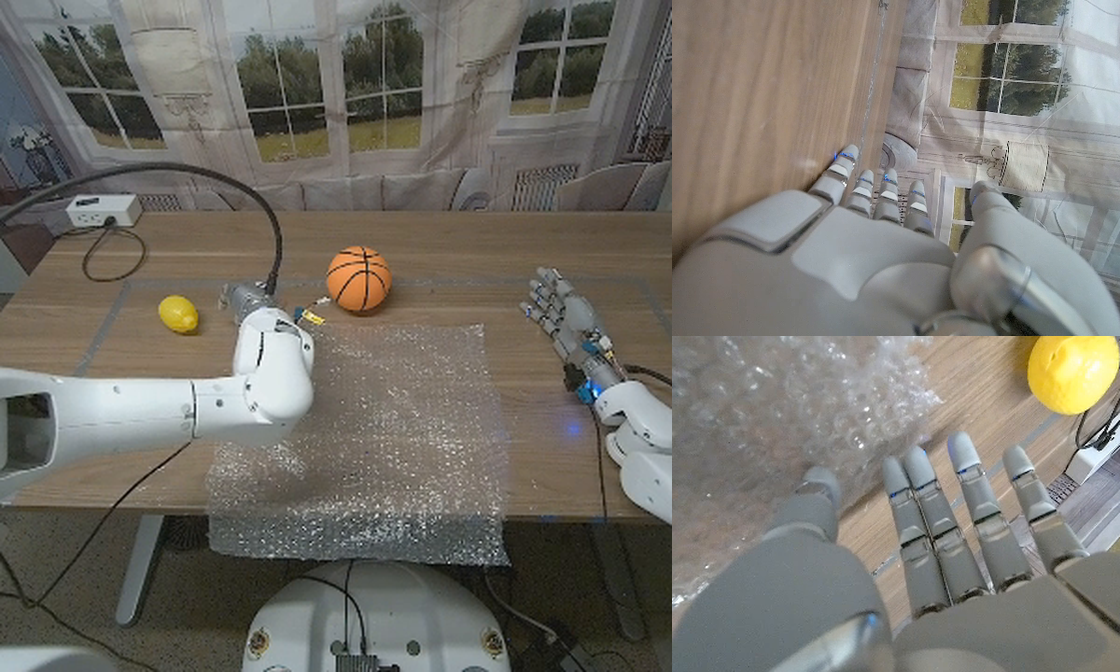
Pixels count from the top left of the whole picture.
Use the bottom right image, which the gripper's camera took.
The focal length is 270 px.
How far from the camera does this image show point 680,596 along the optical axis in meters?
0.16

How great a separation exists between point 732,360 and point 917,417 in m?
0.10

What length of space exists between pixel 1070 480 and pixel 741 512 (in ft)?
1.98

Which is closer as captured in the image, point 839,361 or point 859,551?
point 839,361

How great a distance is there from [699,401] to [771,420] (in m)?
0.02

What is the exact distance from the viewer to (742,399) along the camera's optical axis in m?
0.12

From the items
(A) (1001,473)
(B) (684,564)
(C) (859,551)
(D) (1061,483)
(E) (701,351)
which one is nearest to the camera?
(E) (701,351)

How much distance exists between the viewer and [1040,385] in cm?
18.7

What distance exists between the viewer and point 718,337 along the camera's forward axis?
0.10 m

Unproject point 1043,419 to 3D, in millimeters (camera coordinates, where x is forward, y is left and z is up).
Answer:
(298, -174, 91)

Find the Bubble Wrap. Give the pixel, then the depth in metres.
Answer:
(708, 439), 0.119 metres

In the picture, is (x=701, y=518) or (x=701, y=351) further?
(x=701, y=518)

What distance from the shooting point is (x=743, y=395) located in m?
0.12

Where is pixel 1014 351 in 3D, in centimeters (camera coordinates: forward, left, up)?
(19.1, -8.6, 10.1)

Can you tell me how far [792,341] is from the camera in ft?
0.37

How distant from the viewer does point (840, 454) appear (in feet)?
0.52

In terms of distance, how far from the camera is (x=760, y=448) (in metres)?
0.13
